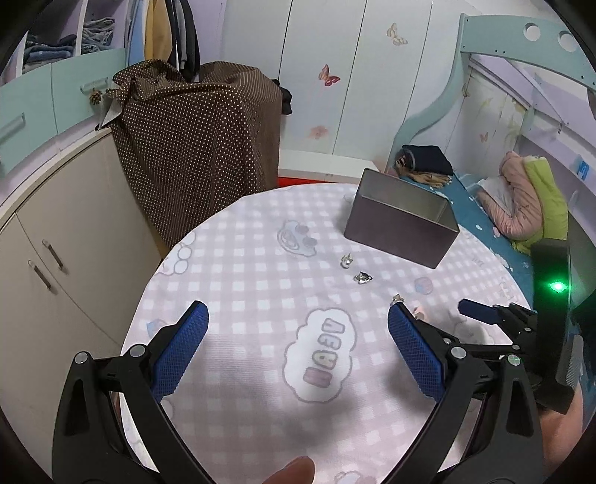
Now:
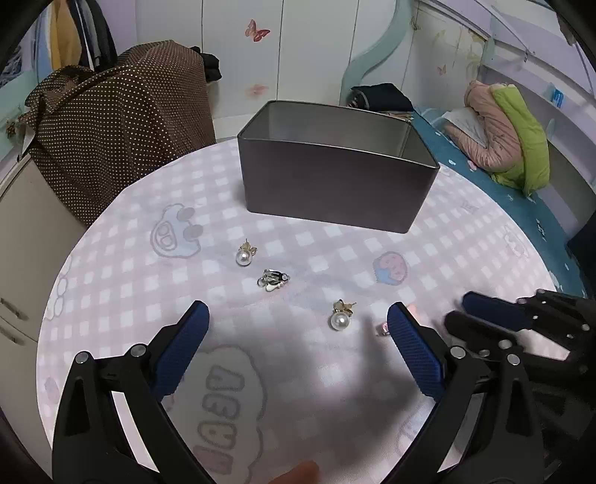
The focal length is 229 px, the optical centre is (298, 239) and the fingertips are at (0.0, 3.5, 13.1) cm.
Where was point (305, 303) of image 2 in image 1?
[378, 293]
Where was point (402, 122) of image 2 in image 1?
[443, 198]
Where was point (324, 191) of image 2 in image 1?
[394, 235]
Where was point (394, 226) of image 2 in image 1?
[427, 263]
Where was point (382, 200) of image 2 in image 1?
[424, 246]
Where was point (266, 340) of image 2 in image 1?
[357, 308]
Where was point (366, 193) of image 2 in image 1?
[416, 240]
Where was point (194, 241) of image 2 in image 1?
[311, 248]
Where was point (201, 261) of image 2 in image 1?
[318, 260]
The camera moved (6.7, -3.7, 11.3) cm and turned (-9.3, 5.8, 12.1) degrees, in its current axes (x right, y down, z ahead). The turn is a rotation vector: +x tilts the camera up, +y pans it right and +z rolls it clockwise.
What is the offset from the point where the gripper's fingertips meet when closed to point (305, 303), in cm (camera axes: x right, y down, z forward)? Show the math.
Match in image 1: (378, 293)
Lens distortion: small
Corrected for the turn = (378, 293) rotated by (9.3, -5.8, -12.1) degrees = (357, 240)
Disparity in y = 240 - 303 = -63 px
Pixels from centre = 240 - 239 = 1 px
Depth = (focal length · move down - pixels from centre · move ahead) / disparity = (229 · (-3.7) - 1 · 11.3) / (-63) = (-847.3 - 11.3) / (-63) = -858.6 / (-63) = 13.6 cm
Right of the camera = (x - centre x) · depth / focal length = (305 - 298) · 13.6 / 229 = 0.4 cm
Down from the camera = (y - centre y) · depth / focal length = (303 - 239) · 13.6 / 229 = 3.8 cm
From the fingertips = (right, down, depth) - fingertips = (0.4, 3.8, 13.6) - (0.0, 3.5, 13.1) = (0.4, 0.3, 0.5) cm
Would the fingertips close on that exact spot? yes
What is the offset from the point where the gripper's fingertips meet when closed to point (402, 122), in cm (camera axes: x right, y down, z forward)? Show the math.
Match in image 1: (443, 198)
Lens distortion: too large to triangulate
Depth by eye ≈ 18.9 cm
Right of the camera ≈ 10.4 cm
Down from the camera ≈ -11.7 cm
From the fingertips = (right, down, depth) - fingertips = (10.4, -11.7, 18.9) - (0.0, 3.5, 13.1) = (10.4, -15.2, 5.8) cm
Would the fingertips close on that exact spot? no
